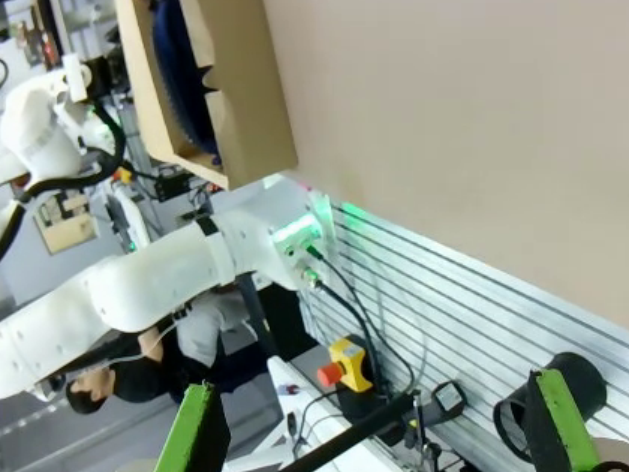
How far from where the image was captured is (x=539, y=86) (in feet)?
0.953

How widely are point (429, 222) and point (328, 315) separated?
25.21 inches

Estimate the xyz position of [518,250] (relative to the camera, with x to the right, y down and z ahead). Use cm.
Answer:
(14.2, 1.0, 36.1)

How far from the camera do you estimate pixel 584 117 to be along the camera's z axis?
0.272 meters

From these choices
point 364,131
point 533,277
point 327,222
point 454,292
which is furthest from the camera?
point 327,222

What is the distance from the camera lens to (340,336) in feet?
3.440

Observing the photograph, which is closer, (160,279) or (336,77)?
(336,77)

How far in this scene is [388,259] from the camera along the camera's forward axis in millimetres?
792

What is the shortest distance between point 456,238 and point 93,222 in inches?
120.55

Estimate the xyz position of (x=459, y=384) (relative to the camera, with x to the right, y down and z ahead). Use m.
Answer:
(0.208, 0.214, 0.748)

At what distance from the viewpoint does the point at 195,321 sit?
2.865 metres

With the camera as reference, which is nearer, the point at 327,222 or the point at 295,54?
the point at 295,54

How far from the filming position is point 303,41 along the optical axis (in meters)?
0.492

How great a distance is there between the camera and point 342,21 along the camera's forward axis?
16.82 inches

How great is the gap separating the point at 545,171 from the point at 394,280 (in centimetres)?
50.2

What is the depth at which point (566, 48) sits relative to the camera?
0.264 metres

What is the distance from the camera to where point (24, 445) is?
4.221 meters

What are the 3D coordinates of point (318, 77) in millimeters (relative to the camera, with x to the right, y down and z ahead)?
(3, -149, 496)

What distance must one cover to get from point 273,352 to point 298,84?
2.171m

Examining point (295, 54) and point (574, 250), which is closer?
point (574, 250)

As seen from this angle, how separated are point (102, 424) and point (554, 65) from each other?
484.0cm

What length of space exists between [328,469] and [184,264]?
0.593m

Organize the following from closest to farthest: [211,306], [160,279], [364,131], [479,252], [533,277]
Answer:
[533,277] < [479,252] < [364,131] < [160,279] < [211,306]
